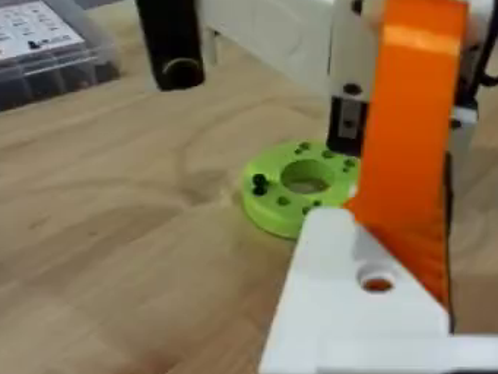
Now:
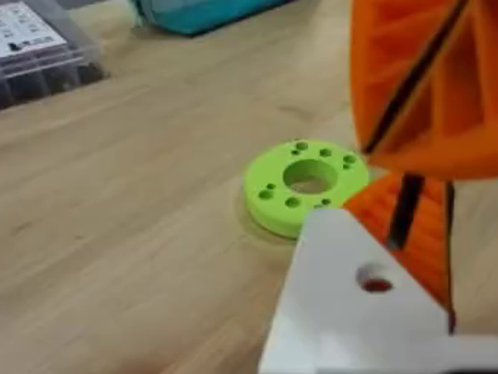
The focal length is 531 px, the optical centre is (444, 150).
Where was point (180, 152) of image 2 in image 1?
[193, 150]
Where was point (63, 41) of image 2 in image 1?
[81, 40]
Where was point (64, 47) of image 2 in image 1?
[82, 46]
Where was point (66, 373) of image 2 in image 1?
[79, 366]
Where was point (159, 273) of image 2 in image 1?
[171, 270]
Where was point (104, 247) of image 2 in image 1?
[117, 243]
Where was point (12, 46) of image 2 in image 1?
[31, 44]
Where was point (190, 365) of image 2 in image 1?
[200, 361]
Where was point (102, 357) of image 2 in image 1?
[115, 350]
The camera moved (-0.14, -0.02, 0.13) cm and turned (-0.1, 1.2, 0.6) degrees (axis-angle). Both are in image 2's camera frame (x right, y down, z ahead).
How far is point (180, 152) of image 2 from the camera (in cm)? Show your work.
Match in image 1: (193, 150)
Lens distortion: small
With the camera's turn undone = (193, 150) rotated by (0.1, -1.2, -0.6) degrees = (179, 152)
Parallax in x = 179 − 180 = -1 px, too small to triangulate
Depth ≈ 41.1 cm
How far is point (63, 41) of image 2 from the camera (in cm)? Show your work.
Match in image 1: (81, 40)
Lens distortion: small
With the camera's turn undone = (81, 40) rotated by (0.1, -1.2, -0.6) degrees = (63, 41)
Parallax in x = 63 − 63 = 0 px, too small to triangulate
Depth ≈ 44.2 cm
